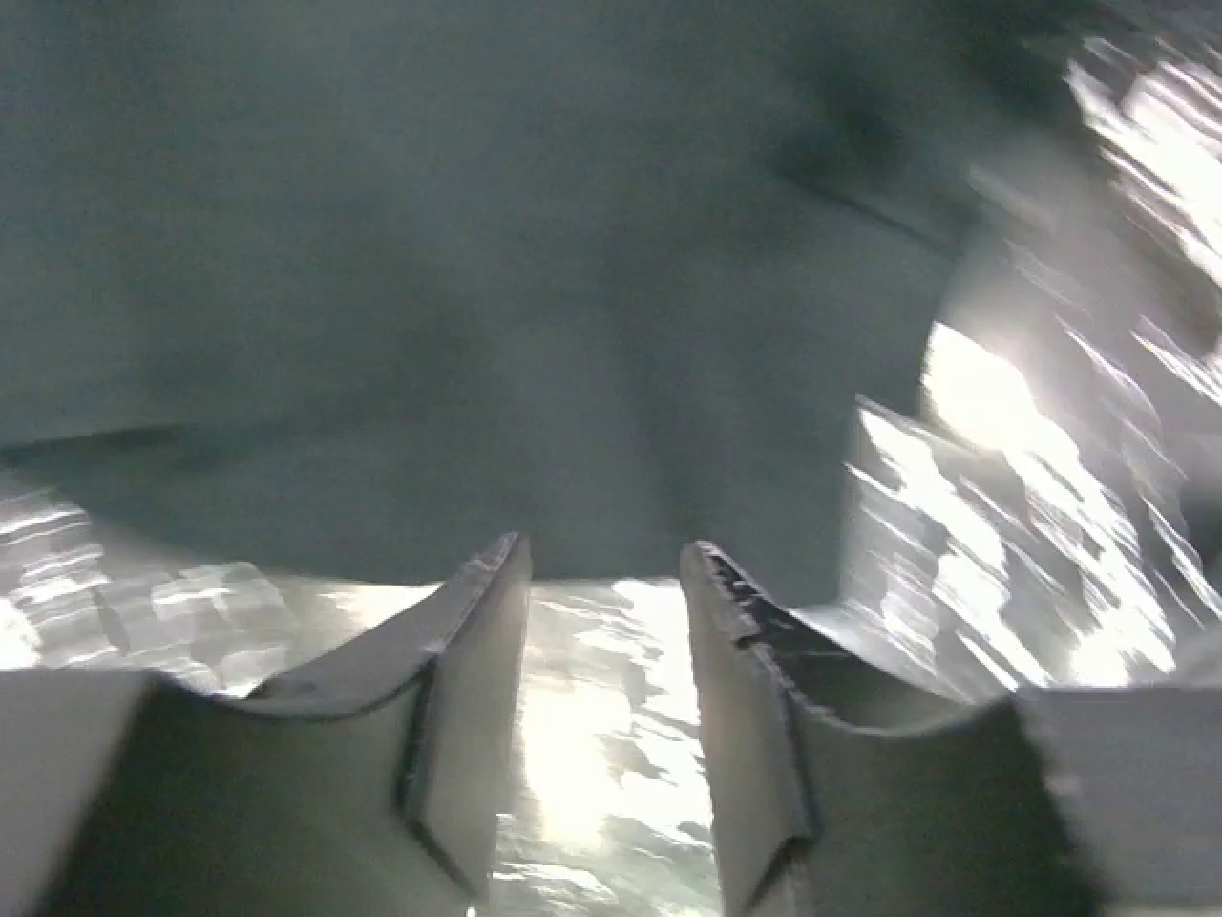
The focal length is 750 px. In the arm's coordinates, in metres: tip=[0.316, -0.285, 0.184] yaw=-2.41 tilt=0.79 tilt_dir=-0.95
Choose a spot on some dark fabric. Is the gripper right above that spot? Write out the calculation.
Dark fabric: at (461, 272)
Going straight down, the gripper lands at: (561, 478)
Gap right in the image: about -0.042 m
Gap up in the image: about 0.085 m
Image right, in the arm's axes = (cos(yaw), sin(yaw)) = (cos(-2.41), sin(-2.41)) = (-0.744, -0.668)
Image up, in the arm's axes = (-sin(yaw), cos(yaw)) = (0.668, -0.744)
Move = gap right * image right + gap up * image up = -0.042 * (-0.744, -0.668) + 0.085 * (0.668, -0.744) = (0.088, -0.035) m
Target = tip + move = (0.316, -0.285) + (0.088, -0.035) = (0.404, -0.320) m
Distance to move = sqrt(0.088^2 + (-0.035)^2) = 0.095 m
Lined up (within 0.02 m)? 0.095 >= 0.02, so no
